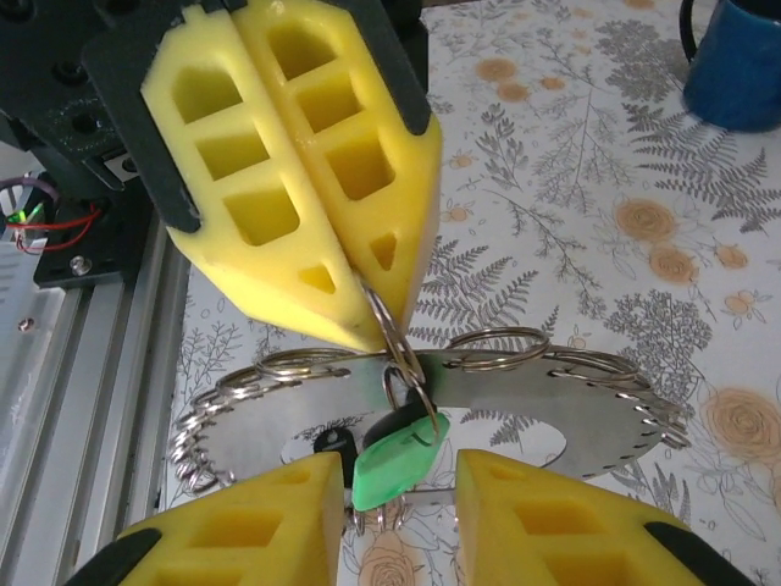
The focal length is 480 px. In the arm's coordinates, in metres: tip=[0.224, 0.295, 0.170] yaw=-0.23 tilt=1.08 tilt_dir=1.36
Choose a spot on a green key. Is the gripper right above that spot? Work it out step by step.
Green key: pixel (397, 458)
Where the gripper would land: (402, 492)
Error right in the image ≈ -0.001 m
Error up in the image ≈ 0.006 m
Image right, in the arm's axes = (cos(yaw), sin(yaw)) = (cos(-0.23), sin(-0.23)) = (0.974, -0.228)
Image up, in the arm's axes = (-sin(yaw), cos(yaw)) = (0.228, 0.974)
Move = error right × image right + error up × image up = -0.001 × (0.974, -0.228) + 0.006 × (0.228, 0.974) = (0.000, 0.006) m
Target = tip + move = (0.224, 0.295) + (0.000, 0.006) = (0.224, 0.301) m
Distance to move = √(0.000² + 0.006²) = 0.006 m
Lined up (within 0.02 m)? 0.006 < 0.02, so yes
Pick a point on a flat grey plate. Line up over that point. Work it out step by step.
Flat grey plate: pixel (586, 421)
Where the gripper would land: (402, 492)
Error right in the image ≈ 0.044 m
Error up in the image ≈ 0.014 m
Image right, in the arm's axes = (cos(yaw), sin(yaw)) = (cos(-0.23), sin(-0.23)) = (0.974, -0.228)
Image up, in the arm's axes = (-sin(yaw), cos(yaw)) = (0.228, 0.974)
Move = error right × image right + error up × image up = 0.044 × (0.974, -0.228) + 0.014 × (0.228, 0.974) = (0.046, 0.004) m
Target = tip + move = (0.224, 0.295) + (0.046, 0.004) = (0.270, 0.299) m
Distance to move = √(0.046² + 0.004²) = 0.046 m
Already lined up (within 0.02 m)? 0.046 ≥ 0.02, so no
